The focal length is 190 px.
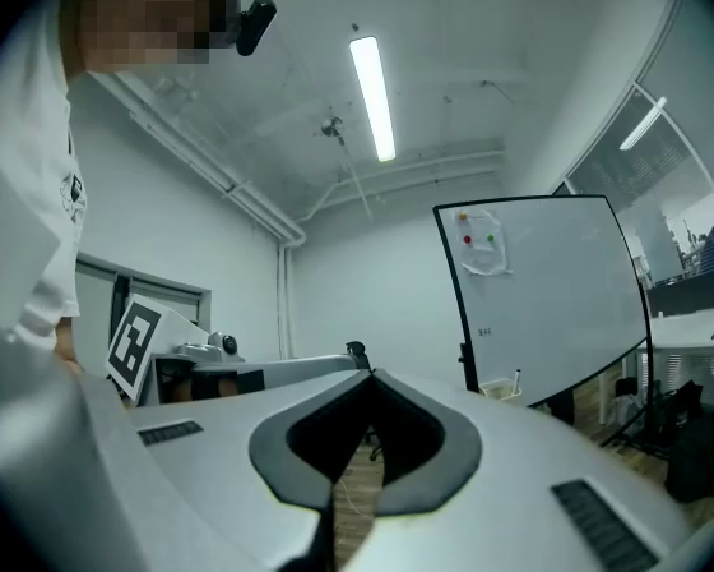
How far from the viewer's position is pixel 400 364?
2.397 meters

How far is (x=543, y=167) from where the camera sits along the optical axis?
1.458 meters

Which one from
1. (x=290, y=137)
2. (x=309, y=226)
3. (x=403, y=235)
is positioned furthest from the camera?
(x=309, y=226)

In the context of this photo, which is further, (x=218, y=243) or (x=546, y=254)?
(x=218, y=243)

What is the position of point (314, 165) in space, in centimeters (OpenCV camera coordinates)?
(-65.2, -174.2, 250.5)

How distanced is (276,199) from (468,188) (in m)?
3.111

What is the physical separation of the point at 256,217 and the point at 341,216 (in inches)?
52.75

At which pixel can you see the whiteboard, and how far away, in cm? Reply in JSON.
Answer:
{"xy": [543, 286], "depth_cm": 58.4}

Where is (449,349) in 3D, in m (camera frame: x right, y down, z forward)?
(1.182, 0.833, 2.274)

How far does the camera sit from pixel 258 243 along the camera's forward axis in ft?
8.312

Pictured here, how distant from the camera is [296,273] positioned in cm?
307.8

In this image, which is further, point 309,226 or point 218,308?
point 309,226

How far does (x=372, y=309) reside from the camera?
2645mm

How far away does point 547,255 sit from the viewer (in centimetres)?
59.9

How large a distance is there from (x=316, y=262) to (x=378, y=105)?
2.270 meters

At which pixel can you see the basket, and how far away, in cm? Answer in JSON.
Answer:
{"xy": [502, 390], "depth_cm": 51.8}

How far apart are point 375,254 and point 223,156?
223.1cm

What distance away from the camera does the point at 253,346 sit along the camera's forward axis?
2.116m

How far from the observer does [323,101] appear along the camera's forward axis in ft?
5.206
